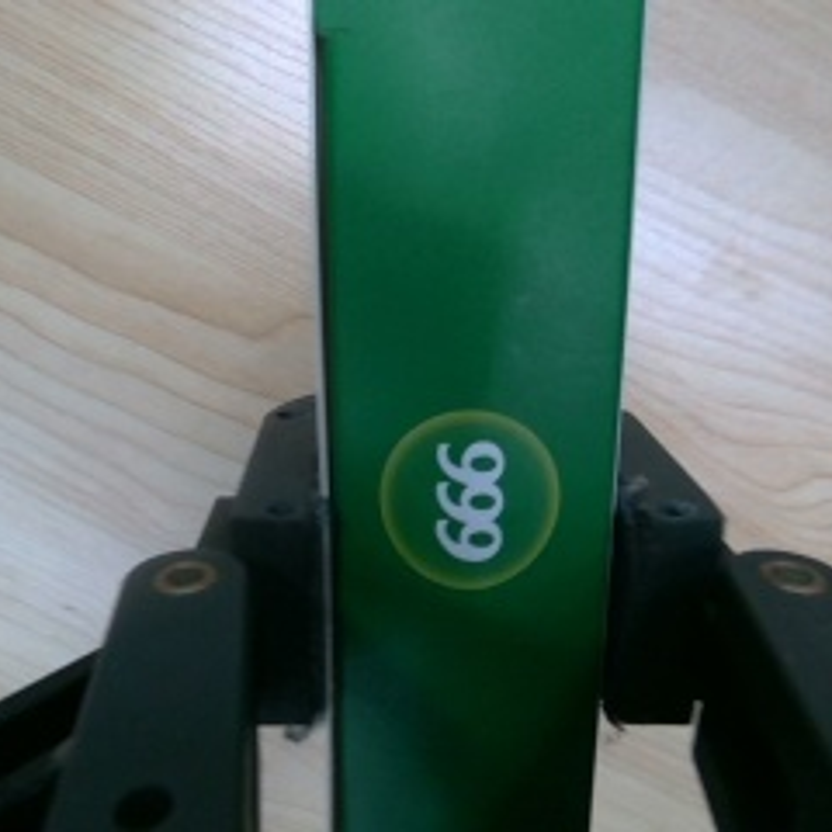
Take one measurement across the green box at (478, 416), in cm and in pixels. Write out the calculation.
True size ≈ 2.9 cm
Edge pixels: (327, 416), (615, 416)
Apparent size = 615 - 327 = 288 px
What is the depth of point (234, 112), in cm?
19.7
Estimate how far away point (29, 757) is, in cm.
6.6
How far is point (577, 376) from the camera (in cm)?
7.5
